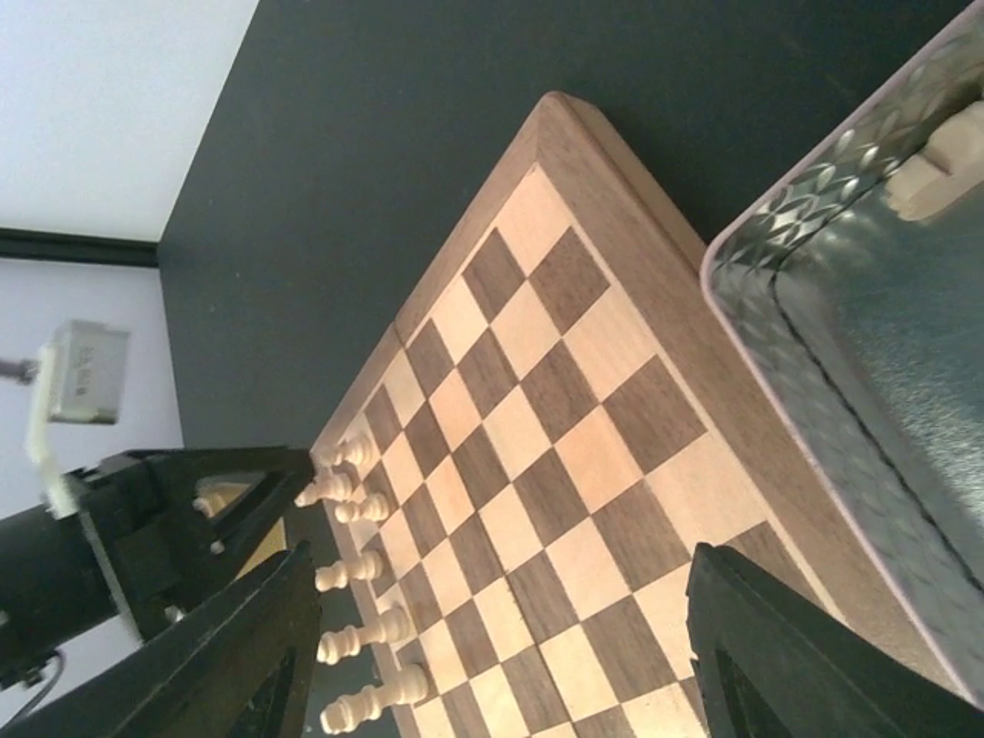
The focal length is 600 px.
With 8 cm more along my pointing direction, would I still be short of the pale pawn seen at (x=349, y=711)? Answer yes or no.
Yes
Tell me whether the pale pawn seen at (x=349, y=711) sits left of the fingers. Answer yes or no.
Yes
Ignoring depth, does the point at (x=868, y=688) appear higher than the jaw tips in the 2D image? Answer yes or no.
No
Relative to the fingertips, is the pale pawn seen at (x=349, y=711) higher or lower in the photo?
Lower
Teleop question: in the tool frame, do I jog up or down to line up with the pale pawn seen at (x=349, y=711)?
Down
